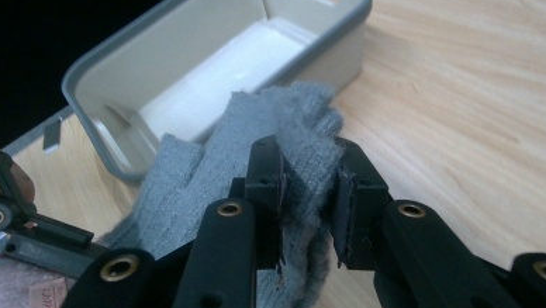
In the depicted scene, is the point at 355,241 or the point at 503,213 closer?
the point at 355,241

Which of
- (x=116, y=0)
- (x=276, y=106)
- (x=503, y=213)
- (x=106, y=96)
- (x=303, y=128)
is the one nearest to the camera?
(x=303, y=128)

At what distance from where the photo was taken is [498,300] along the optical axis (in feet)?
0.153

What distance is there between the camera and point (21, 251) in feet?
0.352

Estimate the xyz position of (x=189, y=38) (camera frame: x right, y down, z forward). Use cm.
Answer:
(-10.1, -14.0, 36.6)

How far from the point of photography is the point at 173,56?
36.6 centimetres

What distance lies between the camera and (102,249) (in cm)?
12.5

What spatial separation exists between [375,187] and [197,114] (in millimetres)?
301

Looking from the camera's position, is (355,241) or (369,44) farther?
(369,44)

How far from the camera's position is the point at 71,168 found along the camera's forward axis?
357 mm

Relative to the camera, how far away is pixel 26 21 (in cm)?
79.8

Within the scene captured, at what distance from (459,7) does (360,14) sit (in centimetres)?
17.6

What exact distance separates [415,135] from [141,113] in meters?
0.306

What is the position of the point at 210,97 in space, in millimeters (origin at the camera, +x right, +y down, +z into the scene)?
(-73, -66, 358)

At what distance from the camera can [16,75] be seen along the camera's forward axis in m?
0.879

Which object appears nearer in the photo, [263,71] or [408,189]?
[408,189]

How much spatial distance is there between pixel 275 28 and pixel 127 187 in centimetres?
26.3

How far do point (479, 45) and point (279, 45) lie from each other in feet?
0.707

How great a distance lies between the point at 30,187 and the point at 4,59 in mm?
1004

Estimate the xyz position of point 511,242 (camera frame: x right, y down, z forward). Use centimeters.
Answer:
(16.6, 6.2, 21.3)

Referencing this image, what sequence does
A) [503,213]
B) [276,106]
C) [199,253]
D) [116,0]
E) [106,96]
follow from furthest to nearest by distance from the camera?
[116,0], [106,96], [503,213], [276,106], [199,253]

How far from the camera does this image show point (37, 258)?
109mm

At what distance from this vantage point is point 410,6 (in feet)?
1.197
